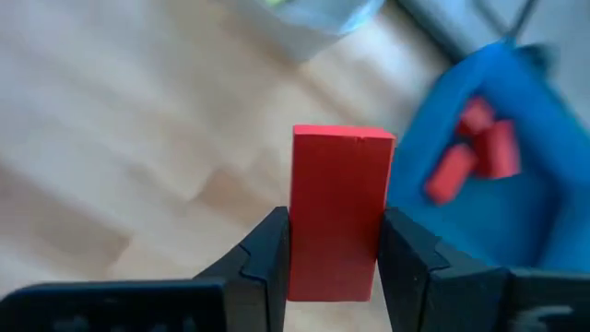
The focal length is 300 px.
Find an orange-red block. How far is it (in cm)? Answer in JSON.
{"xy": [494, 143], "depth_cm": 31.9}
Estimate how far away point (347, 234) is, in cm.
9.2
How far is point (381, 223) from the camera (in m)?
0.092
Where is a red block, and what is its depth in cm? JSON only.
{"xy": [343, 155], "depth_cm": 8.4}
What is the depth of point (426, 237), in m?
0.079
